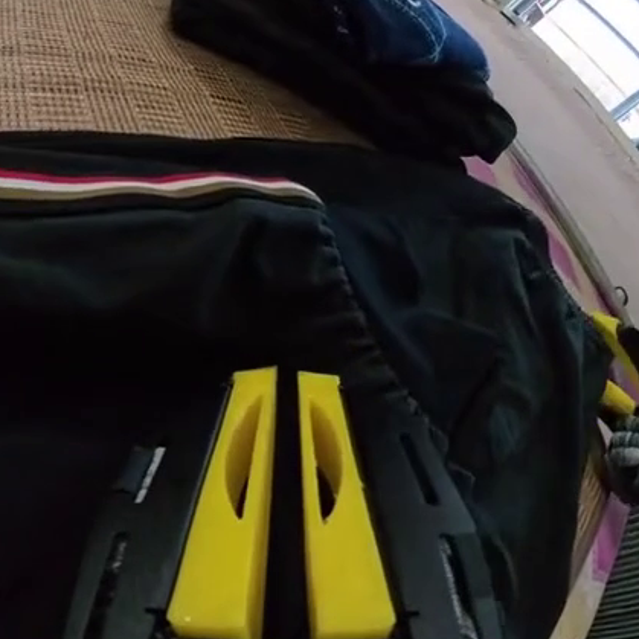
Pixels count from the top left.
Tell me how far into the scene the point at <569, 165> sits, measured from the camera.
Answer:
It's roughly 105.9 cm from the lens.
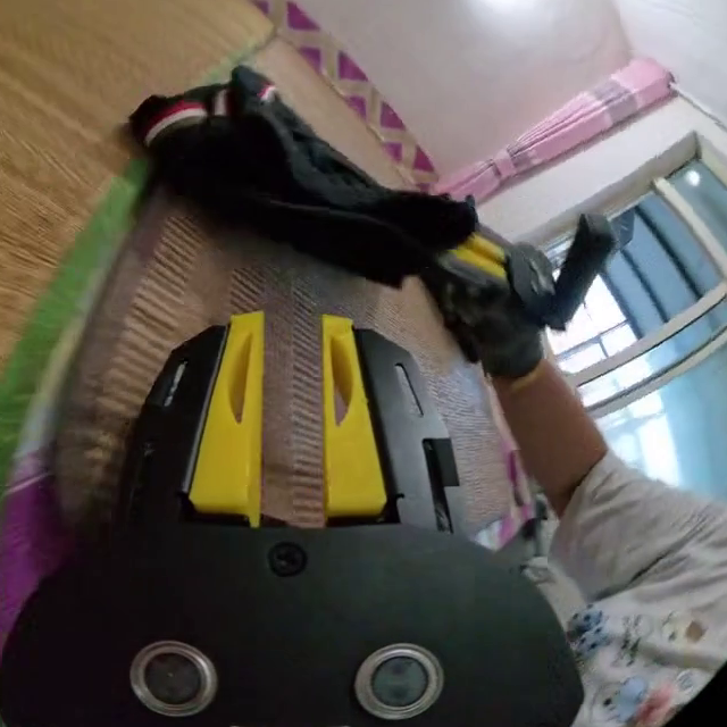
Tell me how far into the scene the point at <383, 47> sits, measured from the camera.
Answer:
It's roughly 133.9 cm from the lens.
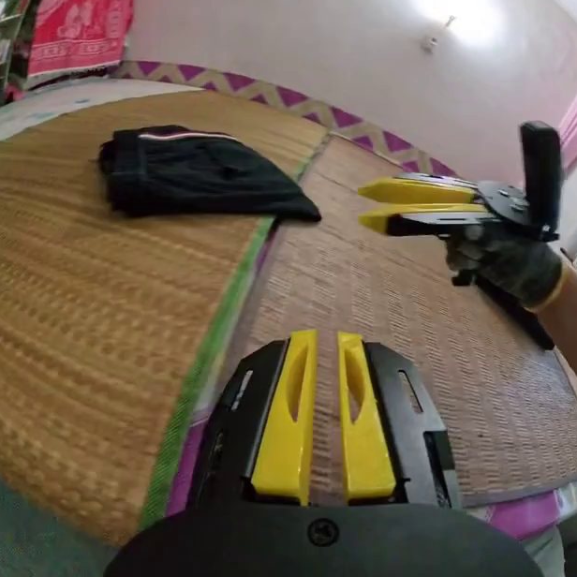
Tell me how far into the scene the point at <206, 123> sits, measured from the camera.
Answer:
It's roughly 88.4 cm from the lens.
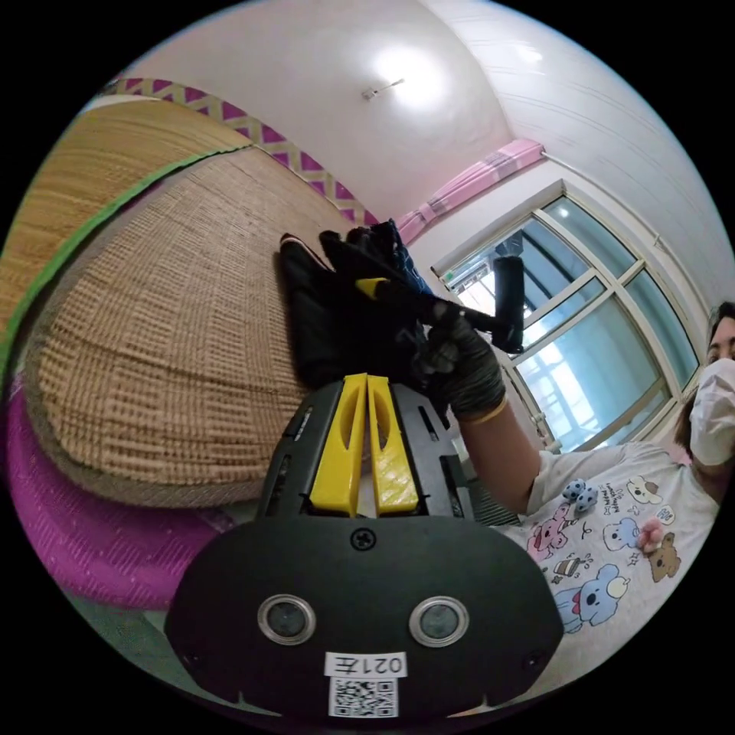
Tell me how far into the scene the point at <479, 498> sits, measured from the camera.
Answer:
It's roughly 116.3 cm from the lens.
